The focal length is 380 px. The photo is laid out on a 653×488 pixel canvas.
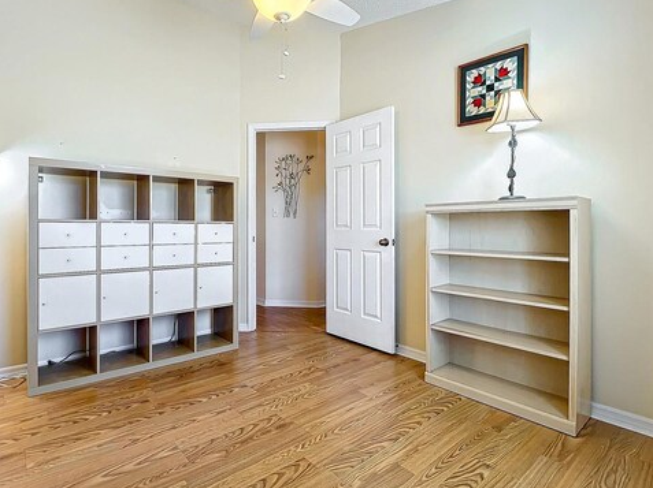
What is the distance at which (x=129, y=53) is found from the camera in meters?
2.77

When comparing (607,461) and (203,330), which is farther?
(203,330)

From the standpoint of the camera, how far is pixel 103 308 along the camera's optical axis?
233 cm

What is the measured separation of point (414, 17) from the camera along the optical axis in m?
3.00

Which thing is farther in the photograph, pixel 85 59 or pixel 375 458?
pixel 85 59

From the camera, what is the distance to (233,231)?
3.01 meters

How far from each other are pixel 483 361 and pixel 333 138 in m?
2.09

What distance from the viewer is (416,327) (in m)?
3.09

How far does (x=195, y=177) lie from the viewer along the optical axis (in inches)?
107

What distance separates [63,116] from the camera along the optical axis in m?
2.45

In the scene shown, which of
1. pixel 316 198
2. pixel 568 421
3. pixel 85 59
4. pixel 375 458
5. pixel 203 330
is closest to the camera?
pixel 375 458

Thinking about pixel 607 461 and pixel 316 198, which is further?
pixel 316 198

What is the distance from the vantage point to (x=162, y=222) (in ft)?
8.46

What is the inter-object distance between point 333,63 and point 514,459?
316 centimetres

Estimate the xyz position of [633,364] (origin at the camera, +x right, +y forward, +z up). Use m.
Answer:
(1.61, 2.27, -0.63)

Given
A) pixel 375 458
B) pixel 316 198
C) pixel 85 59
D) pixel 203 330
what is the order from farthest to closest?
1. pixel 316 198
2. pixel 203 330
3. pixel 85 59
4. pixel 375 458

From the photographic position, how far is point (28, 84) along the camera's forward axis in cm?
229

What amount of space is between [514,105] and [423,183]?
0.85m

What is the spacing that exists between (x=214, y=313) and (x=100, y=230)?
4.14 ft

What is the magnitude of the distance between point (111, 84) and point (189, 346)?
2.08 metres

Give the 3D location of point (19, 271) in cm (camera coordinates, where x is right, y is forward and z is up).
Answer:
(-202, 231, -18)

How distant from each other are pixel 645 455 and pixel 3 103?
13.1 feet

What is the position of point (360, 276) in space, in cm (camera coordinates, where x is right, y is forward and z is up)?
(26, 325, -27)
